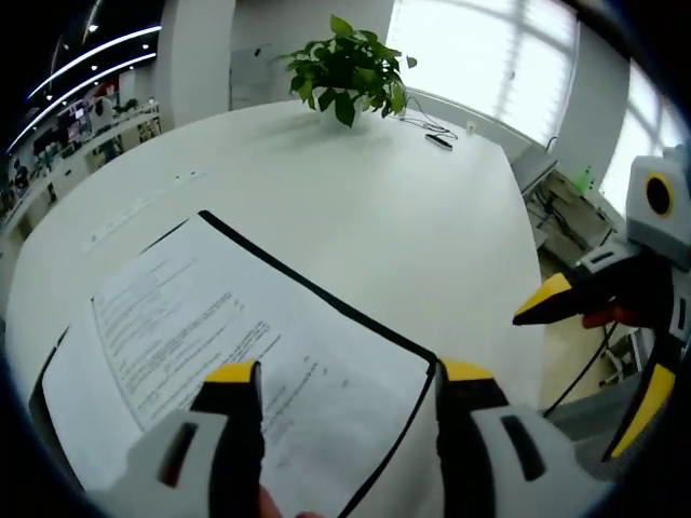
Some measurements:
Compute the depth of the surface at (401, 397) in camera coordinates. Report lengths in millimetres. The camera is 130 mm from the surface at (401, 397).
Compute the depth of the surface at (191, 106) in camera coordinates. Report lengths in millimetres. The camera is 1620 mm from the surface at (191, 106).
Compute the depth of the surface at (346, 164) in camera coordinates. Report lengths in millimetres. The camera is 400 mm from the surface at (346, 164).
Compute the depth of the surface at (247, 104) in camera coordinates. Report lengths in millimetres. The camera is 2410 mm from the surface at (247, 104).
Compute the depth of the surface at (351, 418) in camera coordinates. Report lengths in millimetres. The camera is 118 mm from the surface at (351, 418).
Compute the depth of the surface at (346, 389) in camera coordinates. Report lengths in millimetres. The camera is 132 mm from the surface at (346, 389).
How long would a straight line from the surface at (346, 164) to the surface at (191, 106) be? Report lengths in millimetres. The distance is about 2584 mm.
